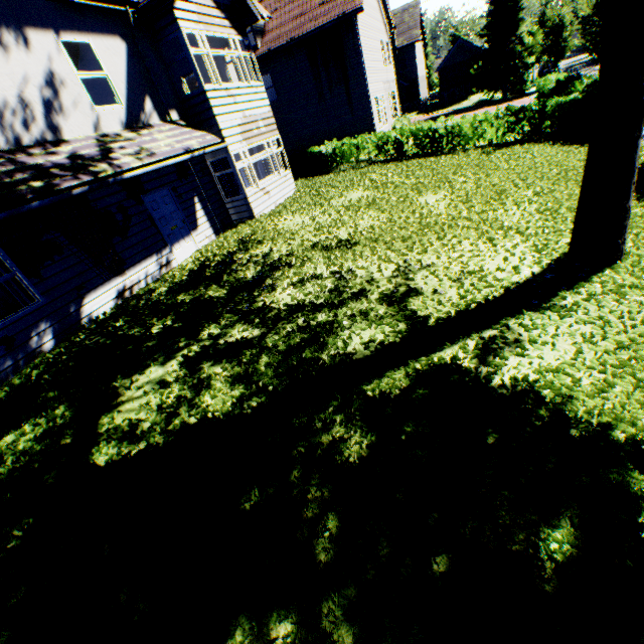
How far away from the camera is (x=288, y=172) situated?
15273mm

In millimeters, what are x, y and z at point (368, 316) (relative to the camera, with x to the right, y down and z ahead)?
(846, -100, 5820)

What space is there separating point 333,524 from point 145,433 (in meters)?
2.90

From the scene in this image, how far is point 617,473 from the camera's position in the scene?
9.90ft

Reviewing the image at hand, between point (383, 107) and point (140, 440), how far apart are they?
1047 inches

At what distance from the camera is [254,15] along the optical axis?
41.2 ft

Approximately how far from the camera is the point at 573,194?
9125 millimetres

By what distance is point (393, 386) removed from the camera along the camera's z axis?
14.1 ft

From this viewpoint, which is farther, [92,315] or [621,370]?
[92,315]

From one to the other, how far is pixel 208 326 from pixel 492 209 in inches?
327

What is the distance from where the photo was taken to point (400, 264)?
740 centimetres

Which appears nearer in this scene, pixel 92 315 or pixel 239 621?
pixel 239 621

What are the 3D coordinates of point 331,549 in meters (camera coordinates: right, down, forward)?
(0.09, 2.04, 2.89)

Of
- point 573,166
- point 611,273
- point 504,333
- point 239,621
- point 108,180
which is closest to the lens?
point 239,621

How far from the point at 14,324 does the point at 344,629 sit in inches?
331

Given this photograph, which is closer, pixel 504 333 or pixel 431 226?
pixel 504 333

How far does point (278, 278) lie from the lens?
7801mm

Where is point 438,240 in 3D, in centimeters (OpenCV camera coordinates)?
(291, -203, 806)

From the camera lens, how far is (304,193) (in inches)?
602

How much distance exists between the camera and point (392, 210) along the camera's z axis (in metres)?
10.3

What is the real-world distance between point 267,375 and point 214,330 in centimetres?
214

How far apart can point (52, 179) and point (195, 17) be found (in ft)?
25.9

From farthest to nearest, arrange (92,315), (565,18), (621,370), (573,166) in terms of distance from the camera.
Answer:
(565,18)
(573,166)
(92,315)
(621,370)
